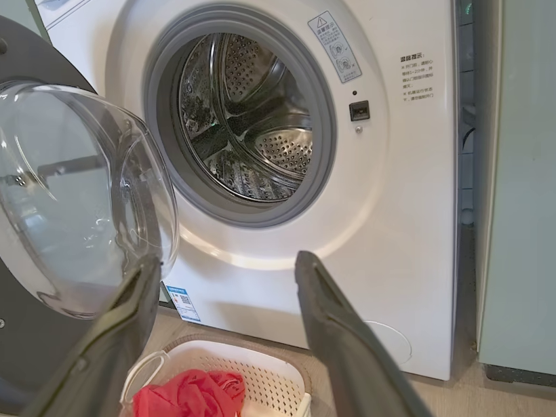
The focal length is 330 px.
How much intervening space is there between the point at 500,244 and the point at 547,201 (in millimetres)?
70

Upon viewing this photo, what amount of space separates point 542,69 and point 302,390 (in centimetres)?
49.0

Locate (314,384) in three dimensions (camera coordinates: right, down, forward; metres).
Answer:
(0.067, 0.336, 0.644)

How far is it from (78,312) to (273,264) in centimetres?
34.5

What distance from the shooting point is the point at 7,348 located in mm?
242

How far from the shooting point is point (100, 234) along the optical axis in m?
0.37

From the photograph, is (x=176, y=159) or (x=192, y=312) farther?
(x=192, y=312)

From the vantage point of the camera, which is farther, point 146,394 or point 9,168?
point 146,394

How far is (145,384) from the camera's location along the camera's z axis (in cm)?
53.7

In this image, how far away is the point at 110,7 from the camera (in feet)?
1.51

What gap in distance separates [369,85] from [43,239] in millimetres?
404

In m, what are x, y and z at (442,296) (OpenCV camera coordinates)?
(0.227, 0.124, 0.501)

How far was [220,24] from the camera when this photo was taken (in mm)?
424

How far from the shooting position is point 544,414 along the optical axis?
1.791ft

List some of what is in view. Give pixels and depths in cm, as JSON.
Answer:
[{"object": "basket", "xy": [265, 378], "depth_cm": 57.2}]

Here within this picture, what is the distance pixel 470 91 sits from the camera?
0.39 metres

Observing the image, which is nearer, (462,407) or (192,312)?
(462,407)

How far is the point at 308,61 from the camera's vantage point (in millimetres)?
415
